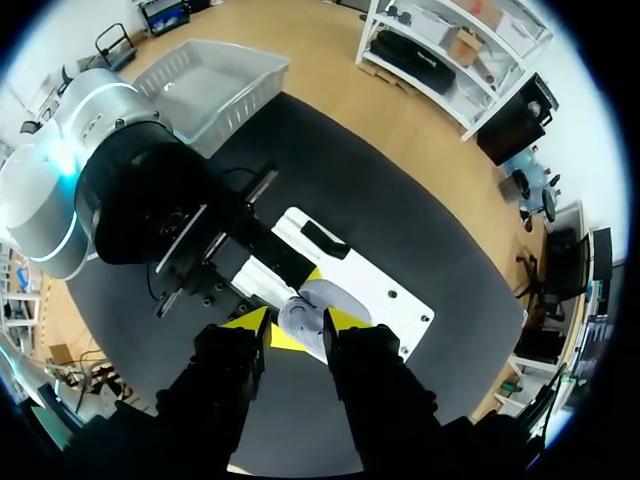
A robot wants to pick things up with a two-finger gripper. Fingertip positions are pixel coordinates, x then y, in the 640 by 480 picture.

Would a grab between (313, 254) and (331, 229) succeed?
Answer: Yes

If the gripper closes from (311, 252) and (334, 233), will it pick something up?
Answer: Yes

